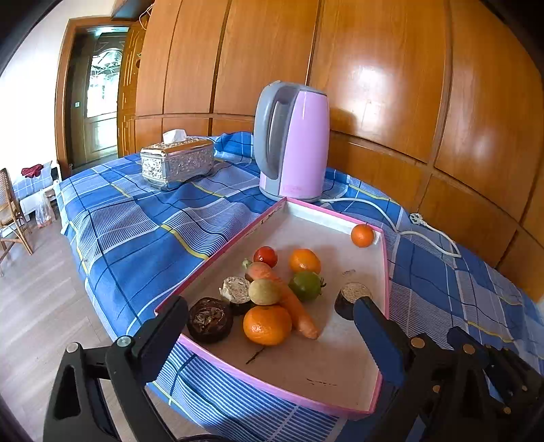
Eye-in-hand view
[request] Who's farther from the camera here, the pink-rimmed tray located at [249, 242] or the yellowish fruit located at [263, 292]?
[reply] pink-rimmed tray
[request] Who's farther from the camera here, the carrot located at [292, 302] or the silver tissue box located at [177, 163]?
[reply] silver tissue box
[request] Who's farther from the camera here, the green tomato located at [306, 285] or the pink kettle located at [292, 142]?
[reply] pink kettle
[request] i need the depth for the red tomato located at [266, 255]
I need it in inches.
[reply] 9.3
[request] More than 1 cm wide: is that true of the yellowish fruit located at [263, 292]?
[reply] Yes
